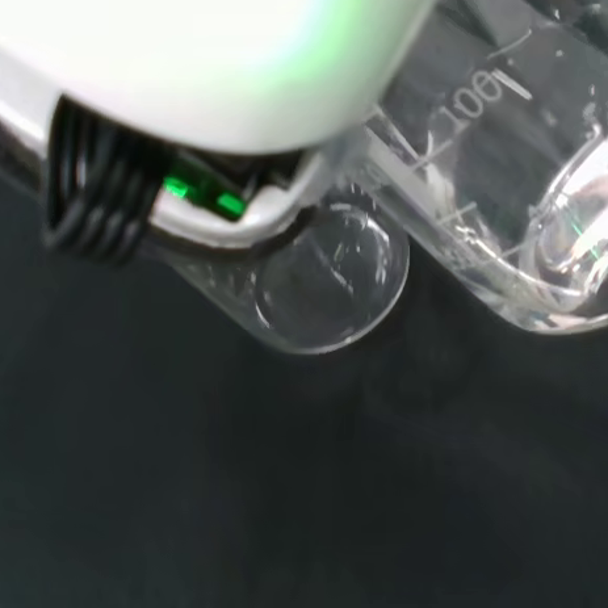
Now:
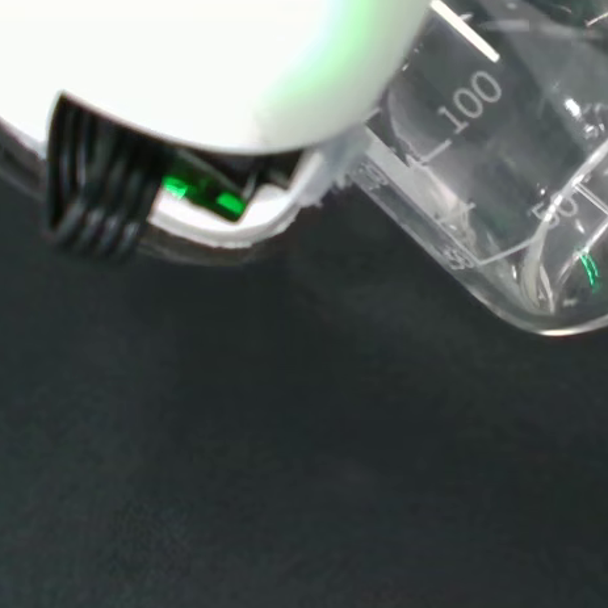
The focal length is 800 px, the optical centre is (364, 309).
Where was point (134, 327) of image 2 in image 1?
[212, 475]
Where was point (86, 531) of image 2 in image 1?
out of view
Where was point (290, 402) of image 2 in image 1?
[362, 548]
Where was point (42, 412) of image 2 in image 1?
[124, 567]
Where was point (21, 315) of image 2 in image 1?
[112, 470]
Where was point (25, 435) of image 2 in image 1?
[107, 591]
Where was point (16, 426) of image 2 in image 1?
[99, 582]
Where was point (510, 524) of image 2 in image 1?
out of view
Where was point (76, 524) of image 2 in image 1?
out of view
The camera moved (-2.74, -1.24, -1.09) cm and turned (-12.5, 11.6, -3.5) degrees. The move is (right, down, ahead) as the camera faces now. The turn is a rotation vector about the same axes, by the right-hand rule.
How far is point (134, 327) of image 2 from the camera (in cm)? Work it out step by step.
In image 1: (212, 475)
Lens distortion: small
Corrected for the turn = (212, 475) rotated by (12.5, -11.6, 3.5) degrees = (34, 287)
Parallax in x = 34 − 134 = -100 px
Pixels from centre = 34 − 364 = -330 px
Depth = (focal length × move right − pixels from centre × move ahead) / parallax = (800 × (-2.74) − (-330) × (-1.09)) / (-100) = (-2192 − 359.7) / (-100) = -2551.7 / (-100) = 25.5 cm
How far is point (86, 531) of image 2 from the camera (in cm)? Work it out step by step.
In image 1: out of view, so can't triangulate
Estimated depth ≈ 23.9 cm
